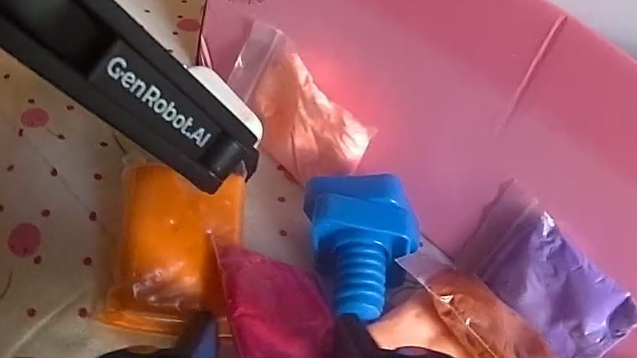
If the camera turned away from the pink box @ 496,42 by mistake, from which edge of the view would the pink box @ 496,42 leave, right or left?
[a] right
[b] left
a
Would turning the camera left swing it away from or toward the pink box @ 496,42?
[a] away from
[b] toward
a
